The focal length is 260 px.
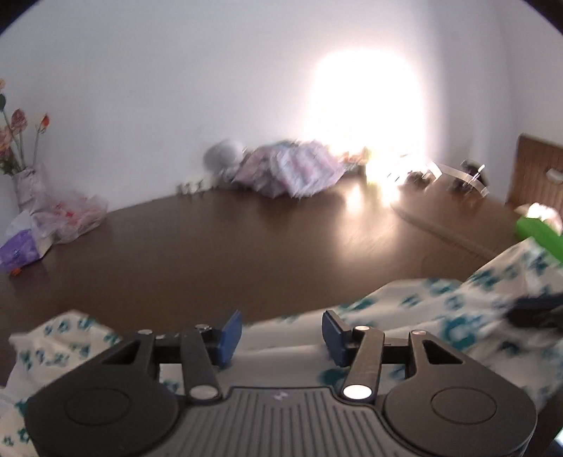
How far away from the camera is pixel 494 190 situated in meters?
0.927

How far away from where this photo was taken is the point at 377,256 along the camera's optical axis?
12.18 inches

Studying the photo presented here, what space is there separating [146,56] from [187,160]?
368 millimetres

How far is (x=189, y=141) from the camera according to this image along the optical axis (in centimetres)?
68.4

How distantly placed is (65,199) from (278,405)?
0.923 metres

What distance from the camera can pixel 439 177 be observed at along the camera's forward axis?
64.0cm

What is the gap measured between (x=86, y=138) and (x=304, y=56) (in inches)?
28.08

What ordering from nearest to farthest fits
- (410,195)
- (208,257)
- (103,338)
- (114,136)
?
(103,338) → (208,257) → (410,195) → (114,136)

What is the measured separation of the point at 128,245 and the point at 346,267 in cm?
38.5

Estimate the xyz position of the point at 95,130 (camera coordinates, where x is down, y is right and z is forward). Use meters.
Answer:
(-0.385, -0.574, 0.582)

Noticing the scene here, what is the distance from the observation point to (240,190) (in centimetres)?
66.8

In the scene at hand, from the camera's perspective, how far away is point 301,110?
0.706 metres

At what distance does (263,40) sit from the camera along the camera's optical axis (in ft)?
1.895

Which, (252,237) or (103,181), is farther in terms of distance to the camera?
(103,181)

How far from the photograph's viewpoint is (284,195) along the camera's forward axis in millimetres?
559

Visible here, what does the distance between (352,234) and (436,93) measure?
832 mm

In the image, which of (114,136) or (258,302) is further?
(114,136)

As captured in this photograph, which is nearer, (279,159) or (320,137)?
(279,159)

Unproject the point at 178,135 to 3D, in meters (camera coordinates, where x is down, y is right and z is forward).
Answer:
(-0.352, -0.308, 0.669)

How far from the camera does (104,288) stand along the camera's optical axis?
1.008ft

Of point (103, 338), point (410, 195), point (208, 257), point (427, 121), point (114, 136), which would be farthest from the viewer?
point (427, 121)

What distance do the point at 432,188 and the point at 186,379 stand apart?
64.4cm

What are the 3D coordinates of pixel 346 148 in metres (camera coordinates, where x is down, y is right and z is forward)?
(-0.342, 0.193, 0.768)
